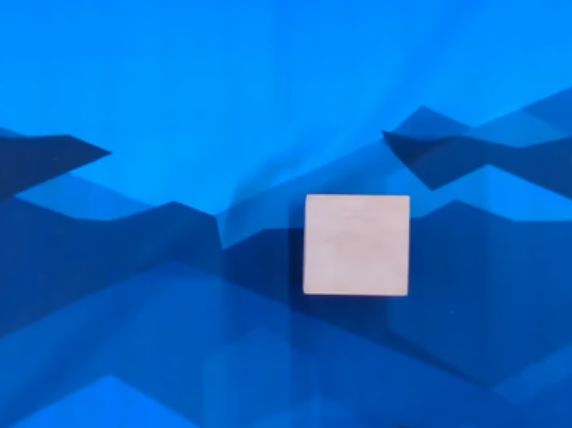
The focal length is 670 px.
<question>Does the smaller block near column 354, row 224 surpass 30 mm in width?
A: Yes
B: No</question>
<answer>A: Yes</answer>
